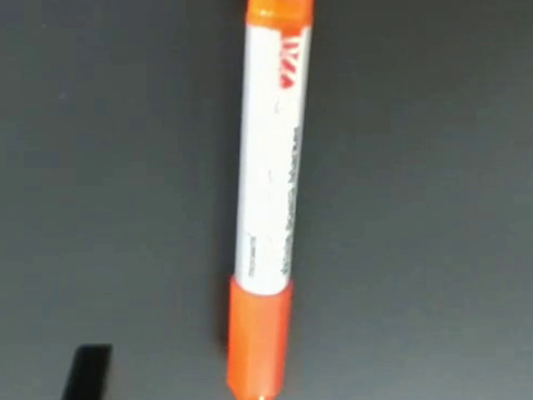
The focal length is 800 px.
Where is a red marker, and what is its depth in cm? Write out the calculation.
Location: (272, 163)
Opposite edges: (238, 187), (297, 191)
Size in pixels = sqrt((297 - 238)**2 + (191 - 187)**2) = 59 px
Physical size ~ 1.7 cm
Depth = focal length * physical size / size in pixels = 800 * 1.7 / 59 = 23.1 cm
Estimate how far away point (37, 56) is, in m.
0.21
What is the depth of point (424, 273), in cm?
27.0
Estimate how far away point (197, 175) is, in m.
0.24
